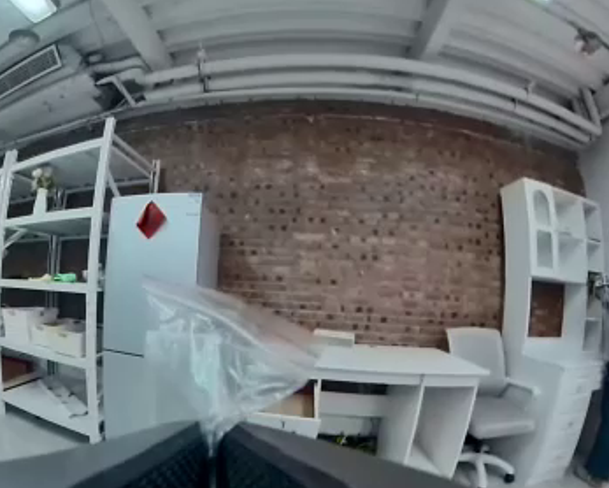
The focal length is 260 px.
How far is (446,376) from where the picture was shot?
47.90 inches

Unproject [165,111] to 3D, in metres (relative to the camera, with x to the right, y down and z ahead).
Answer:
(-1.093, -1.177, 1.973)

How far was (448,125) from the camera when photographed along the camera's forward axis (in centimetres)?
214.5

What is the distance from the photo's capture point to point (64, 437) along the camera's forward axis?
91.8 cm

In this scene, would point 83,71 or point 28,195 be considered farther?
point 28,195

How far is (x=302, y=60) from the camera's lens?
1649 mm

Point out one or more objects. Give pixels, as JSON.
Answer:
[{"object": "small clear plastic bag", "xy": [220, 346]}]

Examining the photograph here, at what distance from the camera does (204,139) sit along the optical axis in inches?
76.51

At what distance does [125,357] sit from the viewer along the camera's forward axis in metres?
1.045

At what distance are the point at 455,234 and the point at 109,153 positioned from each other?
7.636 feet

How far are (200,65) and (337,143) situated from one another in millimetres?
1103

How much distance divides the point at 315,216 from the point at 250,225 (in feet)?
1.486

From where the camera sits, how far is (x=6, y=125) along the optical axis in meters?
1.497

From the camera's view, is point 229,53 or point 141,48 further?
point 229,53

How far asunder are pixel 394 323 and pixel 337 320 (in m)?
0.397

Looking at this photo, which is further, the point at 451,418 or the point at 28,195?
the point at 28,195

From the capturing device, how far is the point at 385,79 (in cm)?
182.7

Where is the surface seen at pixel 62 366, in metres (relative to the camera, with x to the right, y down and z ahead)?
(-2.089, 1.051, 1.530)
